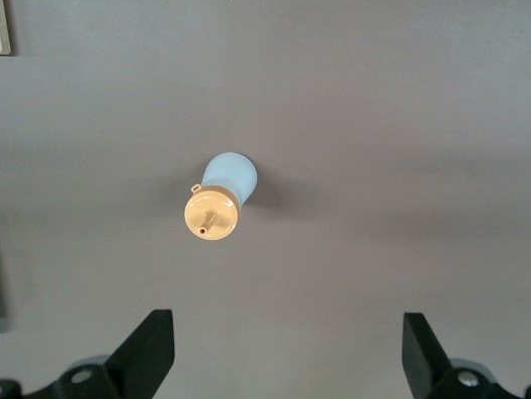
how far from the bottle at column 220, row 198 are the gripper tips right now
The bottle at column 220, row 198 is 0.242 meters away.
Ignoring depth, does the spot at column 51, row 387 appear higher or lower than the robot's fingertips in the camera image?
In the camera image, the spot at column 51, row 387 appears lower than the robot's fingertips.
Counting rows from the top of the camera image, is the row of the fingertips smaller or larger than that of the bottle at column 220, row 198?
The row number is larger for the fingertips.
